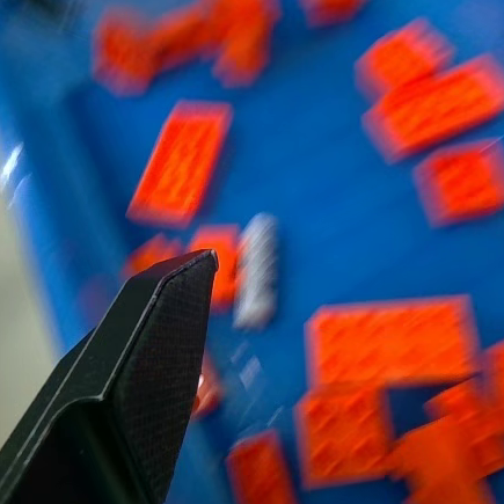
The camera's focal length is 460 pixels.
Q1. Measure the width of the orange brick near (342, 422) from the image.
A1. Probably around 3 centimetres.

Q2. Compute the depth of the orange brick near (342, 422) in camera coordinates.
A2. Roughly 16 centimetres from the viewpoint.

